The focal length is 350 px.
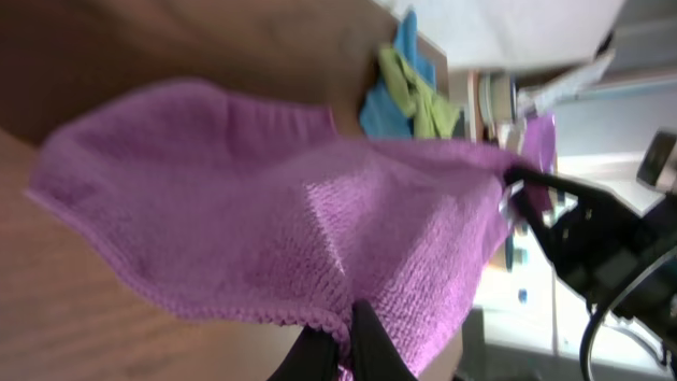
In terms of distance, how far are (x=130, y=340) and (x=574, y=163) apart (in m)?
3.355

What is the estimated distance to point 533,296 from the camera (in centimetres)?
326.9

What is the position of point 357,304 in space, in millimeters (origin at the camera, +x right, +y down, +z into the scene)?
(5, 28, 87)

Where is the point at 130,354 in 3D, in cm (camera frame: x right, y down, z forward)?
(-12.6, 10.0, 21.1)

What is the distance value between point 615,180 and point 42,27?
3586mm

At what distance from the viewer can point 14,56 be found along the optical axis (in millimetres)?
167

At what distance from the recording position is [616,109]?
8.146 feet

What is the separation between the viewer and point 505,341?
11.025 feet

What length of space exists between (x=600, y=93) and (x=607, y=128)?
904 millimetres

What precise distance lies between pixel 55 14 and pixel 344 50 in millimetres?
315

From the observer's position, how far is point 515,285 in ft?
10.974

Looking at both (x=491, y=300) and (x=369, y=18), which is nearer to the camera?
(x=369, y=18)

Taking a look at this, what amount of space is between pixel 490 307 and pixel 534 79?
275.1 centimetres

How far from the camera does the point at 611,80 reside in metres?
1.799

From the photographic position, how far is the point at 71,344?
185mm

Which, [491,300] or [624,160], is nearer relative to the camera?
[624,160]

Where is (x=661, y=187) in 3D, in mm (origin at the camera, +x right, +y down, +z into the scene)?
(223, -2, 236)

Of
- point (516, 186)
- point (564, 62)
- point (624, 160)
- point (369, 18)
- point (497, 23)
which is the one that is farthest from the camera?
point (624, 160)

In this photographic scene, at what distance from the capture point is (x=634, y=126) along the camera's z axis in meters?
2.475

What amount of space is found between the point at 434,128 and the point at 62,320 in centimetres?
53.6

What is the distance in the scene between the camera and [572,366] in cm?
297.9

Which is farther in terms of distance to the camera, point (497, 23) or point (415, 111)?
point (497, 23)

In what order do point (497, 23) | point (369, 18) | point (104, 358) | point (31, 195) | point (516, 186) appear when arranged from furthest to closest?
point (497, 23) > point (369, 18) > point (516, 186) > point (104, 358) > point (31, 195)
